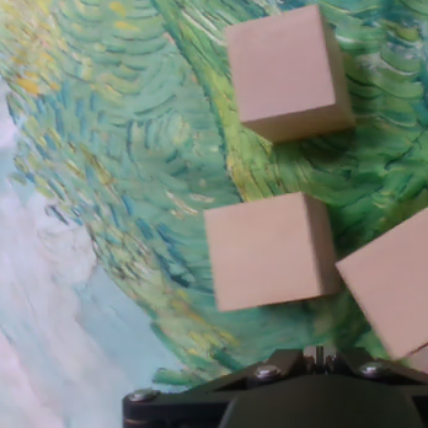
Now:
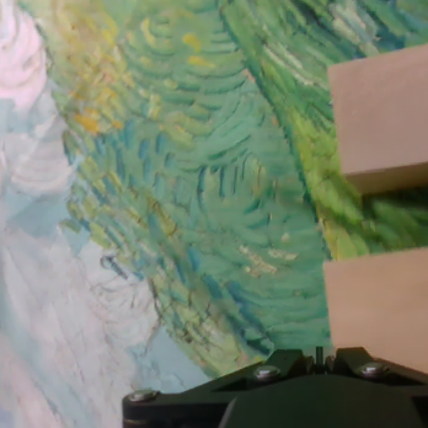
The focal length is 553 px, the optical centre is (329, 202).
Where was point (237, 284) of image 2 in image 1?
[166, 226]
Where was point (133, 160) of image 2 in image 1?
[71, 118]
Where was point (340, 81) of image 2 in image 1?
[234, 40]
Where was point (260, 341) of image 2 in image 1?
[182, 275]
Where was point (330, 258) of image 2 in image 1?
[241, 201]
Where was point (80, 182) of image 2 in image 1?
[25, 139]
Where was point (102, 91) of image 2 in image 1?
[40, 56]
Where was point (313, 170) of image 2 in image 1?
[230, 125]
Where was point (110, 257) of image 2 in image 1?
[52, 206]
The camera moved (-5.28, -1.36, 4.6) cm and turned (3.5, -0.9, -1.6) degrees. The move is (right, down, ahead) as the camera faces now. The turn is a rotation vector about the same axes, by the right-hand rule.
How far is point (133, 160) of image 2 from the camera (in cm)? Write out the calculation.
Same point in image 1: (71, 118)
Lens distortion: small
Corrected for the turn = (71, 118) rotated by (-3.5, 0.9, 1.6) degrees = (85, 146)
Parallax in x = 85 - 133 = -48 px
Pixels from centre = 85 - 329 = -244 px
Depth = (focal length × move right - pixels from centre × move ahead) / parallax = (553 × (-5.28) - (-244) × 4.6) / (-48) = (-2919.84 - (-1122.4)) / (-48) = -1797.44 / (-48) = 37.4 cm
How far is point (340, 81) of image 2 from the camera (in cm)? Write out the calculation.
Same point in image 1: (234, 40)
Lens distortion: small
Corrected for the turn = (234, 40) rotated by (-3.5, 0.9, 1.6) degrees = (248, 74)
Parallax in x = 248 - 340 = -92 px
Pixels from centre = 248 - 329 = -81 px
Depth = (focal length × move right - pixels from centre × move ahead) / parallax = (553 × (-5.28) - (-81) × 4.6) / (-92) = (-2919.84 - (-372.6)) / (-92) = -2547.24 / (-92) = 27.7 cm
